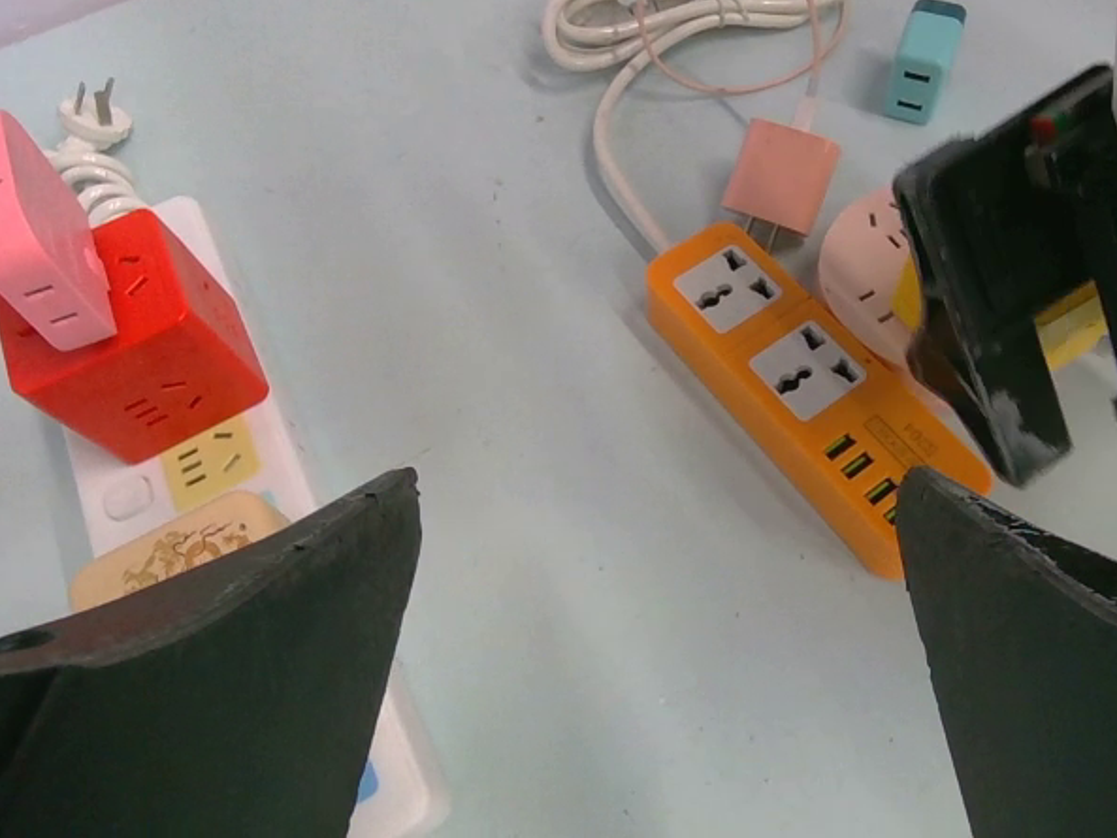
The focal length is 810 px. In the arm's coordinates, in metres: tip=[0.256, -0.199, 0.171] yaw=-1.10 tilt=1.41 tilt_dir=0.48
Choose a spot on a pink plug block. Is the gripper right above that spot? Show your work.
Pink plug block: at (17, 217)
Where the gripper would land: (685, 674)
Offset right in the image ≈ -0.176 m
Offset up in the image ≈ 0.092 m
Image right, in the arm's axes = (cos(yaw), sin(yaw)) = (cos(-1.10), sin(-1.10)) = (0.454, -0.891)
Image up, in the arm's axes = (-sin(yaw), cos(yaw)) = (0.891, 0.454)
Move = offset right · image right + offset up · image up = -0.176 · (0.454, -0.891) + 0.092 · (0.891, 0.454) = (0.002, 0.199) m
Goal = tip + move = (0.256, -0.199) + (0.002, 0.199) = (0.258, 0.000) m
Length of the move = √(0.002² + 0.199²) = 0.199 m
Lined up (within 0.02 m)? 0.199 ≥ 0.02, so no
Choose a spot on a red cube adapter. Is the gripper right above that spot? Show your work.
Red cube adapter: at (140, 390)
Where the gripper would land: (685, 674)
Offset right in the image ≈ -0.187 m
Offset up in the image ≈ 0.083 m
Image right, in the arm's axes = (cos(yaw), sin(yaw)) = (cos(-1.10), sin(-1.10)) = (0.454, -0.891)
Image up, in the arm's axes = (-sin(yaw), cos(yaw)) = (0.891, 0.454)
Move = offset right · image right + offset up · image up = -0.187 · (0.454, -0.891) + 0.083 · (0.891, 0.454) = (-0.011, 0.204) m
Goal = tip + move = (0.256, -0.199) + (-0.011, 0.204) = (0.245, 0.005) m
Length of the move = √((-0.011)² + 0.204²) = 0.204 m
Lined up (within 0.02 m)? 0.204 ≥ 0.02, so no
